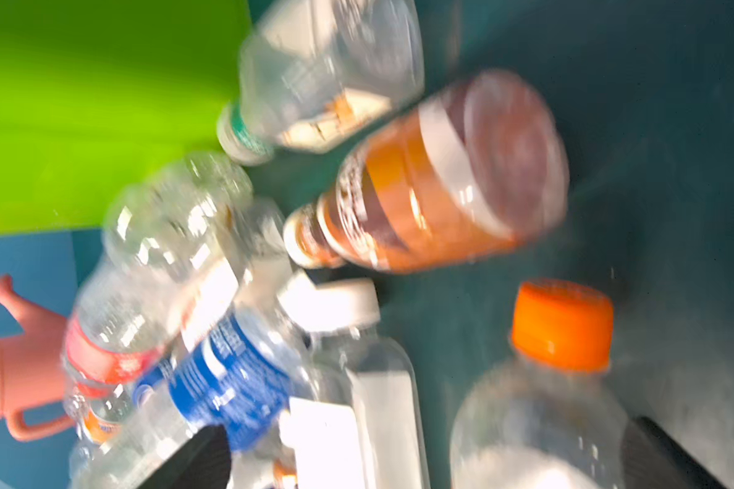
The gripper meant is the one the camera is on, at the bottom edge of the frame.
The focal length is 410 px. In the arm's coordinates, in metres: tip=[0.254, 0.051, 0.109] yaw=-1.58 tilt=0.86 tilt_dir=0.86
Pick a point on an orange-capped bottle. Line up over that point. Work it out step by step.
Orange-capped bottle: at (540, 444)
Spot straight below the gripper: (504, 384)
Offset right in the image ≈ 0.013 m
Offset up in the image ≈ -0.012 m
Image right, in the arm's axes = (cos(yaw), sin(yaw)) = (cos(-1.58), sin(-1.58)) = (-0.009, -1.000)
Image up, in the arm's axes = (-sin(yaw), cos(yaw)) = (1.000, -0.009)
Move = offset right × image right + offset up × image up = 0.013 × (-0.009, -1.000) + (-0.012) × (1.000, -0.009) = (-0.012, -0.013) m
Target = tip + move = (0.254, 0.051) + (-0.012, -0.013) = (0.242, 0.038) m
Distance to move = √((-0.012)² + (-0.013)²) = 0.018 m
Lined up before moving (within 0.02 m)? 0.018 < 0.02, so yes
